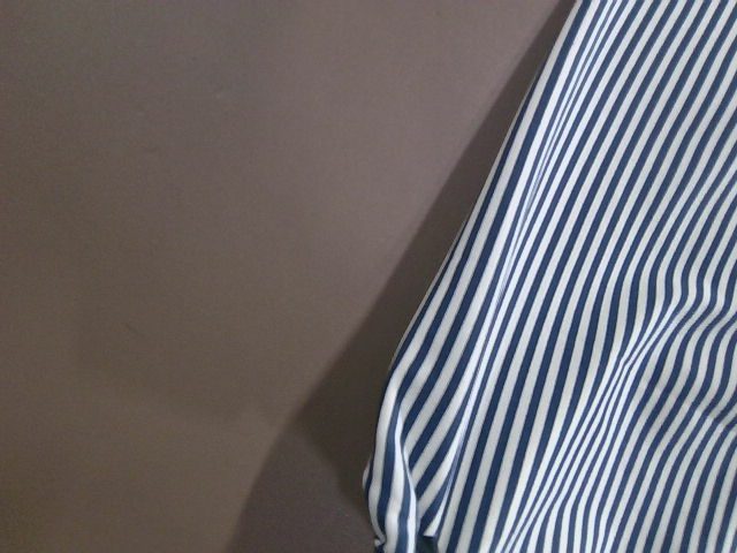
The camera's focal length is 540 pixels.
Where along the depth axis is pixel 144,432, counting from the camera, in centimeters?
~19.7 centimetres.
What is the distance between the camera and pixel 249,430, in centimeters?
~20.0 centimetres.
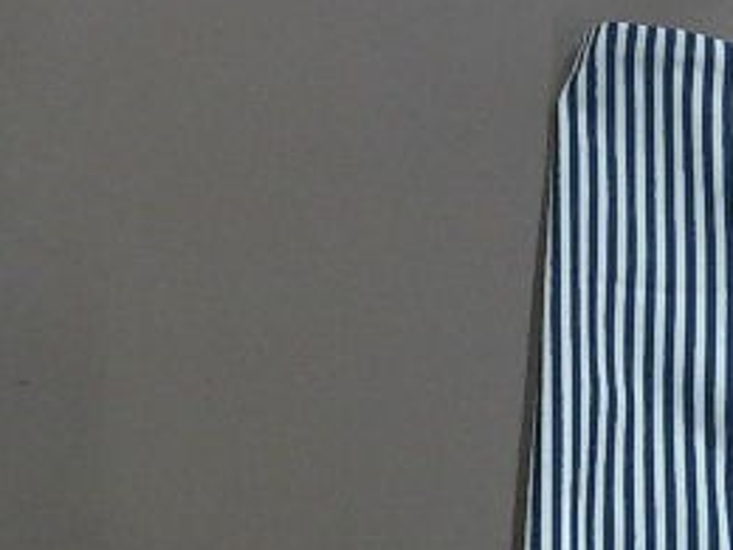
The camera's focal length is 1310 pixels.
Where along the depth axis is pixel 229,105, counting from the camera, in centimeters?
~42.9 centimetres.
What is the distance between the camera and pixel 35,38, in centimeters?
~43.3 centimetres.
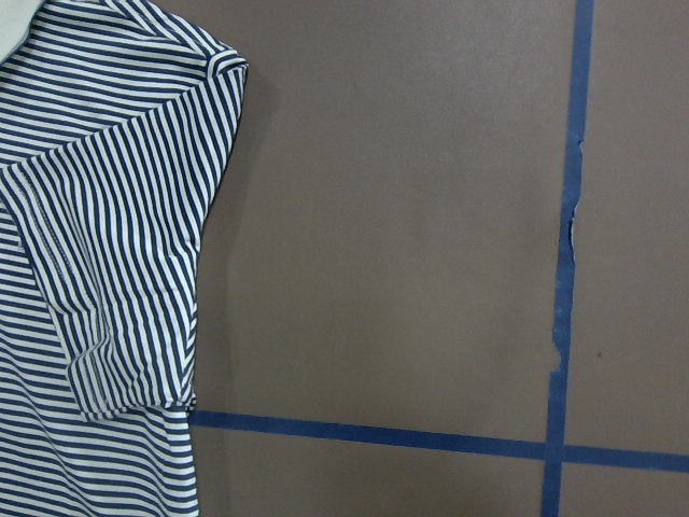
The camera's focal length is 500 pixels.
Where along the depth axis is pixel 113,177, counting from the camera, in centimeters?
~30.3 centimetres.
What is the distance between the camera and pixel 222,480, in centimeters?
~29.8 centimetres.
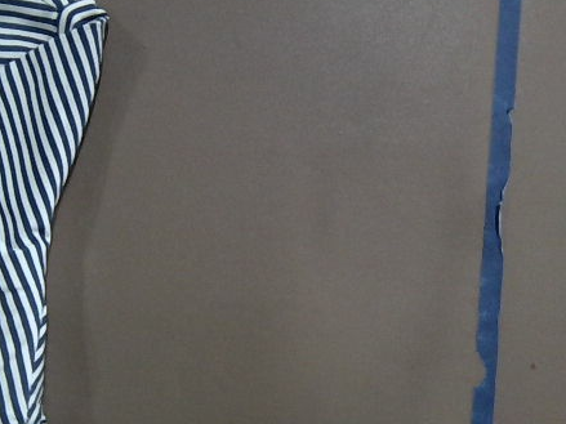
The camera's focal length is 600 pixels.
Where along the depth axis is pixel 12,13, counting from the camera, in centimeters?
~29.5 centimetres.
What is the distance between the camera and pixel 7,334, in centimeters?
~27.0 centimetres.
